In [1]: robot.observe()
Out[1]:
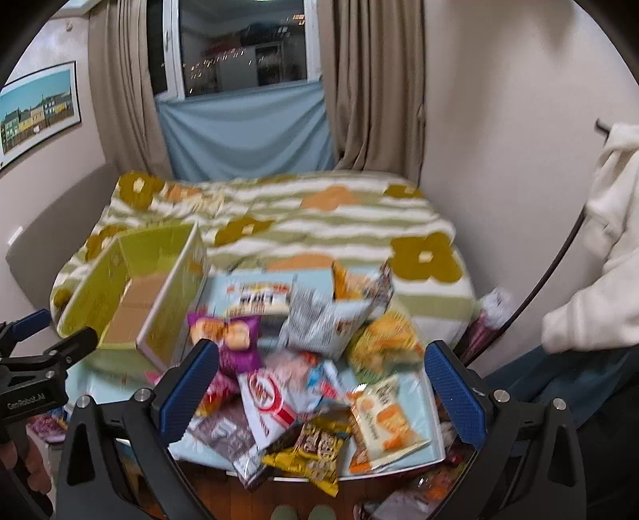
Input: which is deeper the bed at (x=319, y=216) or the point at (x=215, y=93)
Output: Farther: the point at (x=215, y=93)
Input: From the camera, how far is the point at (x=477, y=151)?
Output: Looks like 780 mm.
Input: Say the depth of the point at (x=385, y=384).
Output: About 285 mm.
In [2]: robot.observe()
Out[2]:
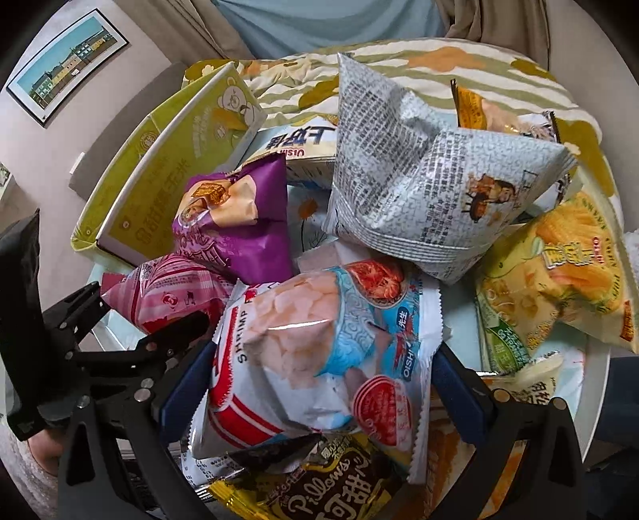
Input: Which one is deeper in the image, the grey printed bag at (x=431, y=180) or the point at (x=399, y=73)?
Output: It's the point at (x=399, y=73).
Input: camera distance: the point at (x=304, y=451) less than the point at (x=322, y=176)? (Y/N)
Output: Y
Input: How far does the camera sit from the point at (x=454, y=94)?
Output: 123 mm, roughly.
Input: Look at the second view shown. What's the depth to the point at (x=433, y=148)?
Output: I'd say 75 mm.
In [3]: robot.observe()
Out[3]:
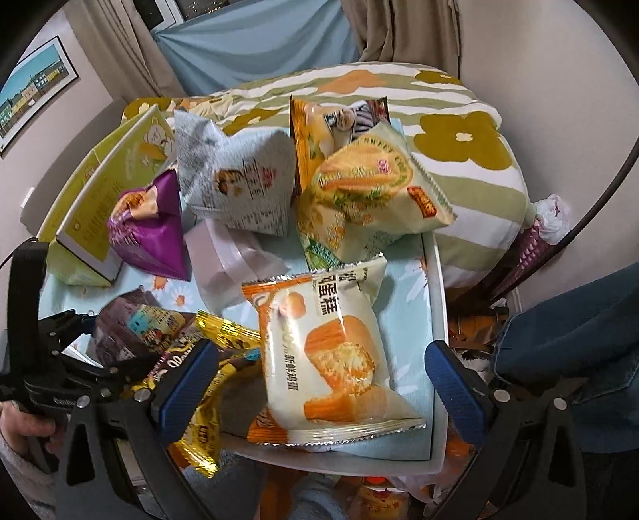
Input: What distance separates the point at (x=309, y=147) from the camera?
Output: Its depth is about 209 mm.
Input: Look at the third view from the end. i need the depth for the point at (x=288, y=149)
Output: Roughly 1483 mm.
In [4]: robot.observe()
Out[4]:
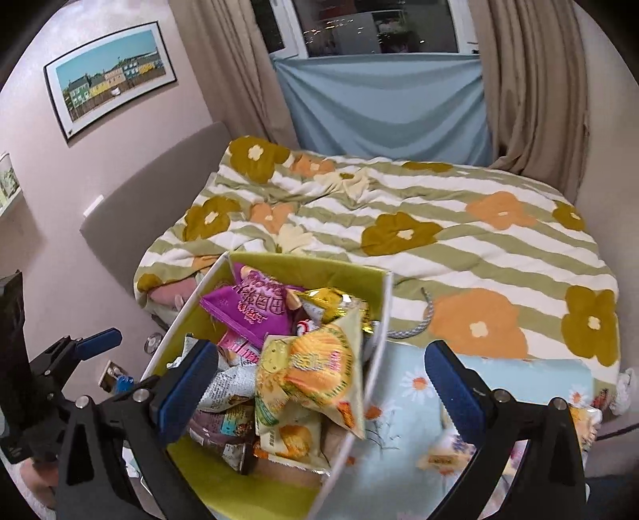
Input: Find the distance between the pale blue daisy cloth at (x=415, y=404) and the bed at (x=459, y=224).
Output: Straight line: 616 mm.
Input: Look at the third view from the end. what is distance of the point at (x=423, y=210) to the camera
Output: Looks like 82 mm.
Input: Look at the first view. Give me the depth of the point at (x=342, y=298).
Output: Close to 367 mm.
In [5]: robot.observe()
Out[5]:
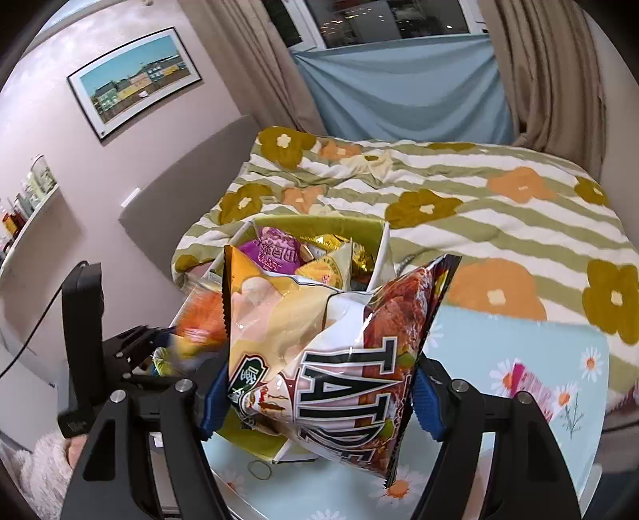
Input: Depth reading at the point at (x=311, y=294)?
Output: 98 mm from the camera.
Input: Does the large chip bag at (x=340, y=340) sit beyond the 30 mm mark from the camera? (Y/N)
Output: Y
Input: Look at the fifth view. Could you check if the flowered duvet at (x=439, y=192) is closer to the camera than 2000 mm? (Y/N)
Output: Y
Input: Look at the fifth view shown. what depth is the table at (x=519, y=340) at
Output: I'd say 238 mm.
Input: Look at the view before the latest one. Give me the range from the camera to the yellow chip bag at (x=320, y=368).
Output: The depth is 179 mm.
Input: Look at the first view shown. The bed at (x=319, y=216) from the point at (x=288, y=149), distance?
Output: roughly 798 mm
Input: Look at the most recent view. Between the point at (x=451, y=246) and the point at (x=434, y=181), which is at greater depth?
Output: The point at (x=434, y=181) is farther.
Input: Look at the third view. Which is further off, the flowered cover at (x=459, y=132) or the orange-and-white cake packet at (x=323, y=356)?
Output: The flowered cover is deeper.
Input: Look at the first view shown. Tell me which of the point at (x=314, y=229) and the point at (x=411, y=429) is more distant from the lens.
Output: Farther: the point at (x=314, y=229)
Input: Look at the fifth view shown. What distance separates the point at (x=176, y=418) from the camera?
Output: Roughly 57 mm.
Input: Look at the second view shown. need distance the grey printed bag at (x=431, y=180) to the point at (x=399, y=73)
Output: Roughly 740 mm.
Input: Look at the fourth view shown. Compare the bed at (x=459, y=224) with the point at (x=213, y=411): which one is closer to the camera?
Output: The point at (x=213, y=411) is closer.
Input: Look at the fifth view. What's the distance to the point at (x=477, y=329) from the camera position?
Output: Approximately 278 mm.
